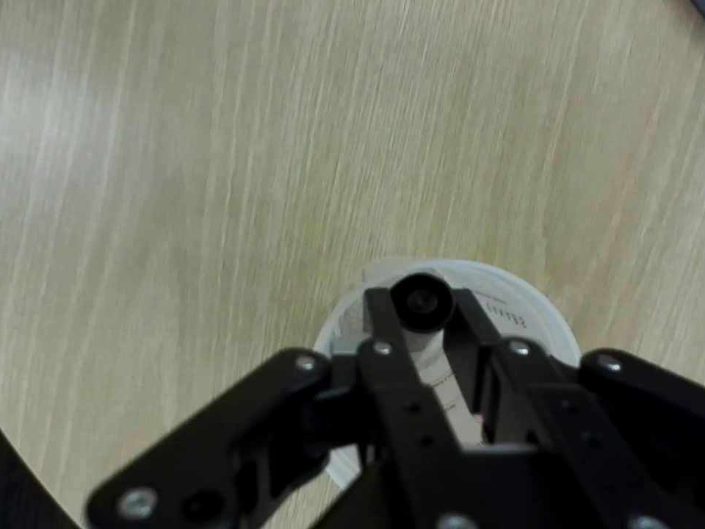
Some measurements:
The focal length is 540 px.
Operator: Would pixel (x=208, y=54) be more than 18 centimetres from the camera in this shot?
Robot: Yep
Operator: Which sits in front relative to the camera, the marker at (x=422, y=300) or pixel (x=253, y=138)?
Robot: The marker at (x=422, y=300)
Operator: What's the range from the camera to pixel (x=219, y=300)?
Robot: 27.9 centimetres
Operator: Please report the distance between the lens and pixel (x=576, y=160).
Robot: 28.2 centimetres
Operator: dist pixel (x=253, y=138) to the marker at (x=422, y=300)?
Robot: 14.5 centimetres
